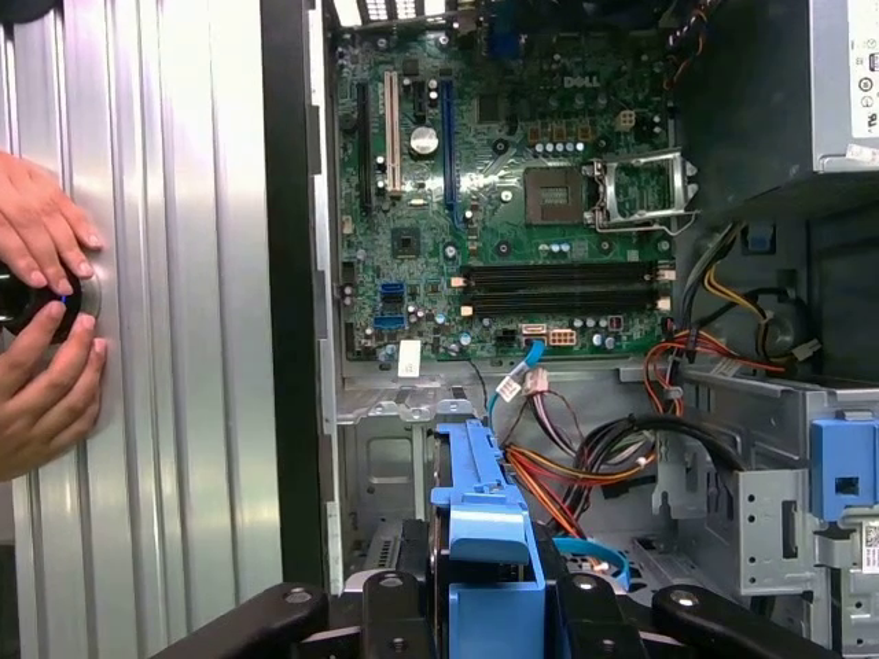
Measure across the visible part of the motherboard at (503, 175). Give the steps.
Physical span ~ 22.5 cm
Edge pixels: (501, 44), (507, 355)
Span in pixels = sqrt((507 - 501)**2 + (355 - 44)**2) = 311 px
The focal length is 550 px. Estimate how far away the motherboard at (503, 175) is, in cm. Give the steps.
Depth = focal length * physical span / span in pixels = 550 * 22.5 / 311 = 39.8 cm
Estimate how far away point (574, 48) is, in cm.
39.4
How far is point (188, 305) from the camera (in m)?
0.417
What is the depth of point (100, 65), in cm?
41.3
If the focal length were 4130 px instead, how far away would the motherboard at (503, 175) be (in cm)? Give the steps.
Depth = focal length * physical span / span in pixels = 4130 * 22.5 / 311 = 298.8 cm
